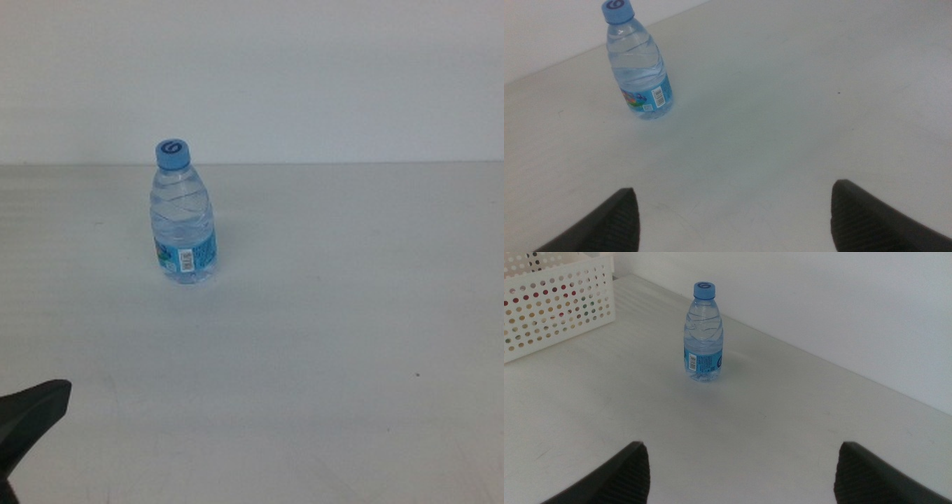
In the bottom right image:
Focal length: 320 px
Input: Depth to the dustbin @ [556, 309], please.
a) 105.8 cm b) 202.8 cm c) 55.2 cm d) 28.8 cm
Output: c
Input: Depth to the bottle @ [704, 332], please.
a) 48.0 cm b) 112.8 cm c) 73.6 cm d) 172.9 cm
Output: a
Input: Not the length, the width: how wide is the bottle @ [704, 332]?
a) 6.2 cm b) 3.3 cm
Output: a
